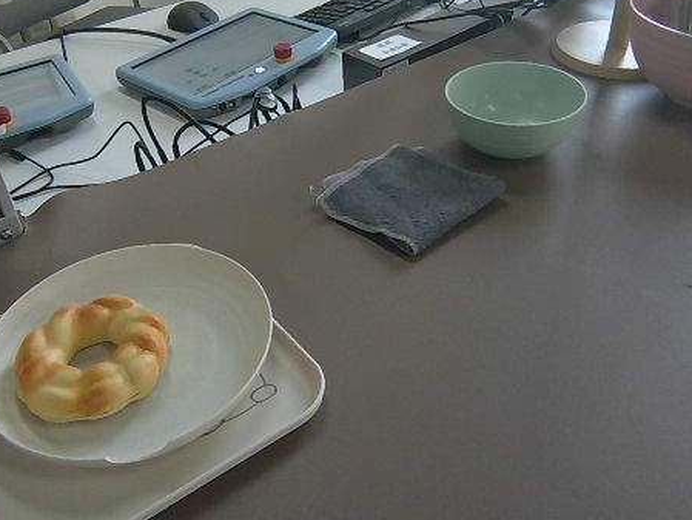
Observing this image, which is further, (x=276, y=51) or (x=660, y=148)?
(x=276, y=51)

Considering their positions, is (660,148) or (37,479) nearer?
(37,479)

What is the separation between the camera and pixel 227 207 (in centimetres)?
66.6

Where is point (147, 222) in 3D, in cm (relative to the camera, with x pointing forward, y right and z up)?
(64.9, -18.1, 3.4)

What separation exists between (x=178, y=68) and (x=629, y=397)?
840mm

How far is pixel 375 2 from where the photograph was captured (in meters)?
1.335

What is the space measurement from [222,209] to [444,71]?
0.372 meters

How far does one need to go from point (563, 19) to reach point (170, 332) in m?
0.755

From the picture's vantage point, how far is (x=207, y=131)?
961 mm

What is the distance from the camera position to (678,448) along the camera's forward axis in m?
0.453

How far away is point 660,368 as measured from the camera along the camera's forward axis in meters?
0.503

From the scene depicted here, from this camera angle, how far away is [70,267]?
1.816ft

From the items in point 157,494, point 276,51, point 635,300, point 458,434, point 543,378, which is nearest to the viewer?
point 157,494

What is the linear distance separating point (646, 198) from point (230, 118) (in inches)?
22.86

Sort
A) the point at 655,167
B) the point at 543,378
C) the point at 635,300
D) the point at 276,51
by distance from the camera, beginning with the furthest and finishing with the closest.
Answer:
1. the point at 276,51
2. the point at 655,167
3. the point at 635,300
4. the point at 543,378

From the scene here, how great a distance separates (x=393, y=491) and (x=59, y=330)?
25.3 centimetres

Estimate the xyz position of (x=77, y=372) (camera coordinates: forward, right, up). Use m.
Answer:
(0.468, -0.176, -0.074)

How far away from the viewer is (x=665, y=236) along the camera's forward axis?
613mm

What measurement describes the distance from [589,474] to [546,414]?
0.157 ft

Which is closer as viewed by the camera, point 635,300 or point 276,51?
point 635,300

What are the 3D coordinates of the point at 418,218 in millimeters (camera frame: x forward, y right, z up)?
(637, 64, 37)

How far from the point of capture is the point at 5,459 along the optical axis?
45.2 centimetres

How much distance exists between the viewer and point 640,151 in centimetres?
72.0
